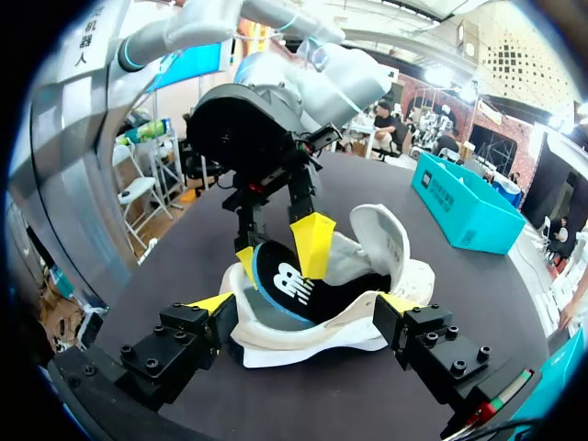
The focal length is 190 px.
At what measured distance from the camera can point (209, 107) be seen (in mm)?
107

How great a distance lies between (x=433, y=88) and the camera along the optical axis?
3848 mm

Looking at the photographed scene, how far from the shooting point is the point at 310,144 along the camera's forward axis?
14.3 centimetres

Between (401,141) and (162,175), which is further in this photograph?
(401,141)

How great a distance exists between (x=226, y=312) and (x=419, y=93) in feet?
22.080

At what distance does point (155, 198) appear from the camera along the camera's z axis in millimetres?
1467

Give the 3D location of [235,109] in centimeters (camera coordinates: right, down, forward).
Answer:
(-5.1, -8.4, 11.5)

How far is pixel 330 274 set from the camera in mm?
208

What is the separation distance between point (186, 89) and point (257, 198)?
10.792 ft

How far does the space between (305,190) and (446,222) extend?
0.466 metres

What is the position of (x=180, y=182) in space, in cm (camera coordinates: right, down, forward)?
(-142.7, -49.4, 181.8)

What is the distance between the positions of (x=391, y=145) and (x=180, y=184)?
2.944 metres

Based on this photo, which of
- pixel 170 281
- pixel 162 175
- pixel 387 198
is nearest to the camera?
pixel 170 281

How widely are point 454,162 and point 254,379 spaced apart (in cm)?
413.4

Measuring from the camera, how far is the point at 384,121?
8.156 ft

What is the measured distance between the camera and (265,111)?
0.126 metres

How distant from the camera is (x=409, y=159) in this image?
13.005 ft

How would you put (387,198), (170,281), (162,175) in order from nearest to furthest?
1. (170,281)
2. (387,198)
3. (162,175)

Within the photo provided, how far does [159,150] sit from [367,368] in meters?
2.124

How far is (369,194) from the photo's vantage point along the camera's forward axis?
543 millimetres

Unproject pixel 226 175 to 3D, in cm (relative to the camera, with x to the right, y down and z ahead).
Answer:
(-24.6, -15.4, 54.5)

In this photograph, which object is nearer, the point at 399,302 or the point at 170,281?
the point at 399,302

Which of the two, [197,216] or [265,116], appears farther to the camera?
[197,216]
